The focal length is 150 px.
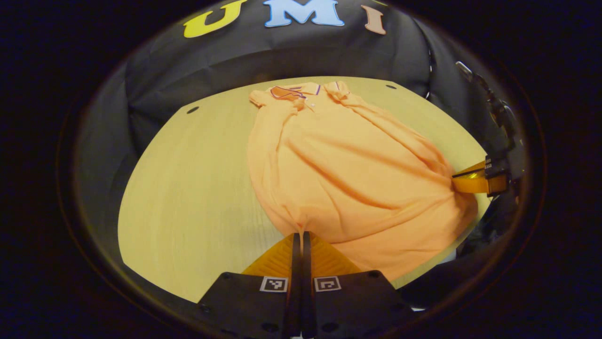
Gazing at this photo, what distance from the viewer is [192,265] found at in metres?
0.123

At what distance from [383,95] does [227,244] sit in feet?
2.110

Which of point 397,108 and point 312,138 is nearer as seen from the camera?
point 312,138

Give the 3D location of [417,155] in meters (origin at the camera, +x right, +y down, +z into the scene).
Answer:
(0.213, -0.036, 0.211)

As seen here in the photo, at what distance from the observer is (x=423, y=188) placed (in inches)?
6.82

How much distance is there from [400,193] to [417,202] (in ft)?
0.104

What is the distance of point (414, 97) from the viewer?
0.460 meters

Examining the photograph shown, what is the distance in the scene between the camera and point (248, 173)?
21.8 cm

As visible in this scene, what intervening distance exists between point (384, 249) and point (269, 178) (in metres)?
0.180

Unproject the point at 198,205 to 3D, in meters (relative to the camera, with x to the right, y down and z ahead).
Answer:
(-0.154, 0.056, 0.184)

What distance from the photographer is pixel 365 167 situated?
20.7cm

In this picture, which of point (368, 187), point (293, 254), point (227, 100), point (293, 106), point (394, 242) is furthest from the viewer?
point (227, 100)

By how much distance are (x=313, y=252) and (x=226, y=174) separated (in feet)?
0.610

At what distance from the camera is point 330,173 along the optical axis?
199 millimetres

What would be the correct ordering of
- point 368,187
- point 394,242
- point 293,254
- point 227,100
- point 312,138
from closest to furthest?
point 293,254 < point 394,242 < point 368,187 < point 312,138 < point 227,100

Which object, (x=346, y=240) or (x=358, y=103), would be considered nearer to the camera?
(x=346, y=240)

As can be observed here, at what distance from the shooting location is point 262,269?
0.080 metres

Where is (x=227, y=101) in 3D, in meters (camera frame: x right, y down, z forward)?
(-0.263, -0.291, 0.443)

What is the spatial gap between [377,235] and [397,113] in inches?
14.97

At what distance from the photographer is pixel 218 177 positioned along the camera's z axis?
21.8cm

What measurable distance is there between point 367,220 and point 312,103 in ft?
1.066

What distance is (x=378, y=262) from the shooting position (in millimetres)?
121

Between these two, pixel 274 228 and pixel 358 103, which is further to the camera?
pixel 358 103
